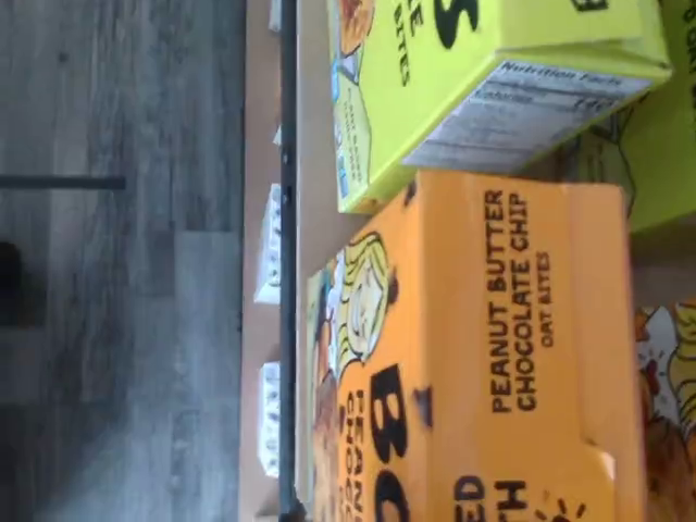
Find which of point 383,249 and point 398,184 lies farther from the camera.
Point 398,184, by depth.
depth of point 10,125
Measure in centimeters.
The camera is 97 cm from point 10,125.
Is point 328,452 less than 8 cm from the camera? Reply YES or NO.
NO
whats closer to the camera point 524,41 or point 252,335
Pretty sure it's point 524,41.
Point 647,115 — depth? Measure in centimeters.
25 cm, roughly.
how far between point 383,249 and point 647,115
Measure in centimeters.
Best guess: 15 cm.
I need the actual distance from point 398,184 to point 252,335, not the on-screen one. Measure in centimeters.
Roughly 70 cm.
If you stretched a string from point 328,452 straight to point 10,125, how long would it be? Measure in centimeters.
Somewhere around 95 cm.
